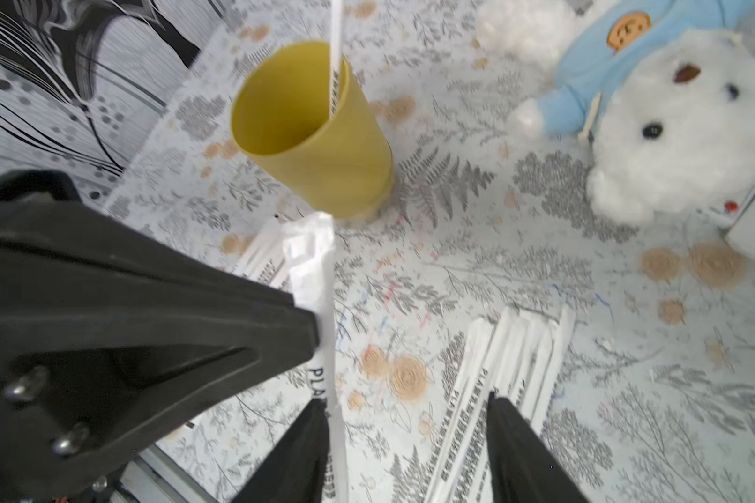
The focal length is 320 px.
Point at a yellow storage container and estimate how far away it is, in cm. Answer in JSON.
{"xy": [313, 150], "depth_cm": 24.8}
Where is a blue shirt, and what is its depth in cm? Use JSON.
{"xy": [593, 65], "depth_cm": 28.4}
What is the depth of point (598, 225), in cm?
30.8
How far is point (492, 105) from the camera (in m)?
0.390
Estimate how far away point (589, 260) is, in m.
0.300
